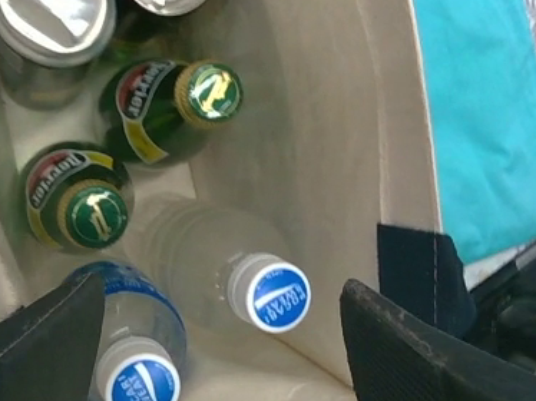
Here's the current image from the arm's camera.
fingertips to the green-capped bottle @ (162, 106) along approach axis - 13.3 cm
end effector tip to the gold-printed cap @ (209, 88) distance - 11.1 cm
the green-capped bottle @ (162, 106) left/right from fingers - left 2.8 cm
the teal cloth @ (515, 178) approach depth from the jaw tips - 26.3 cm
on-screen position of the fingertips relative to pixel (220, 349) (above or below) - above
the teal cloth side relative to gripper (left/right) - right
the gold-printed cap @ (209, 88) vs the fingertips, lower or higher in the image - higher
